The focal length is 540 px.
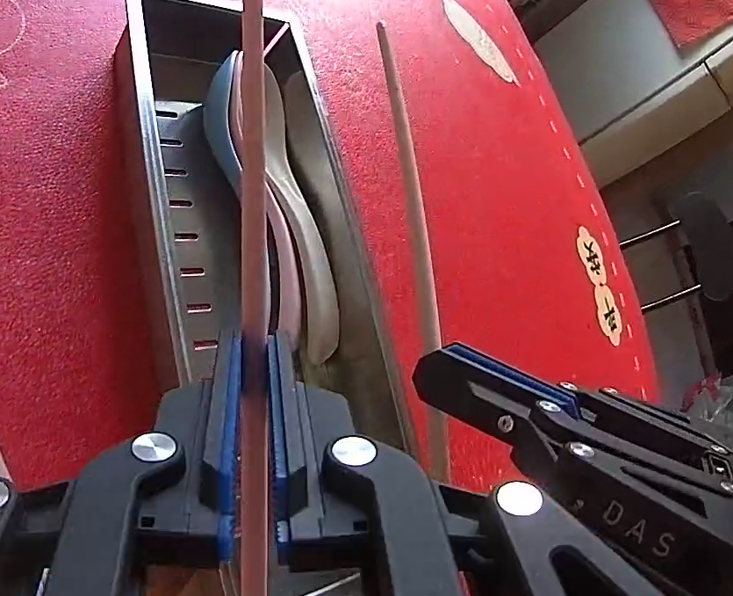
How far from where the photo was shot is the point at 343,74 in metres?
0.331

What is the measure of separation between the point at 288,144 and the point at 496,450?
21.5cm

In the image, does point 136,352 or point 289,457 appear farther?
point 136,352

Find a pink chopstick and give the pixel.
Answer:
[252,183]

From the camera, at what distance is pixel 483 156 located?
0.410 meters

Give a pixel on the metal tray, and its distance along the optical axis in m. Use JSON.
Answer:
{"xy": [159, 183], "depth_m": 0.178}

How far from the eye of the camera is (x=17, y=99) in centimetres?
18.5

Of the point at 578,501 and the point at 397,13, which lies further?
the point at 397,13

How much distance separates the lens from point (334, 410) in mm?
100

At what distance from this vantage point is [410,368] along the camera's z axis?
0.945 feet

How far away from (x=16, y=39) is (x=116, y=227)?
107 mm

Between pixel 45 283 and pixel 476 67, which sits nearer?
pixel 45 283

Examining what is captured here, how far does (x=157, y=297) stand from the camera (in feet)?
0.625

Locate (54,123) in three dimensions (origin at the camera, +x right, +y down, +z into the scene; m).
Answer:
(-0.133, -0.073, 0.195)

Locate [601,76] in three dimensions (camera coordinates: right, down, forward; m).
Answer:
(0.827, -0.686, 1.594)

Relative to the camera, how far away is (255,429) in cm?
12.5

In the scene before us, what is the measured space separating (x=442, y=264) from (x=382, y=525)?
0.272 m

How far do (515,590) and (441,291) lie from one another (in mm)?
267

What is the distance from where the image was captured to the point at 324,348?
0.772 ft
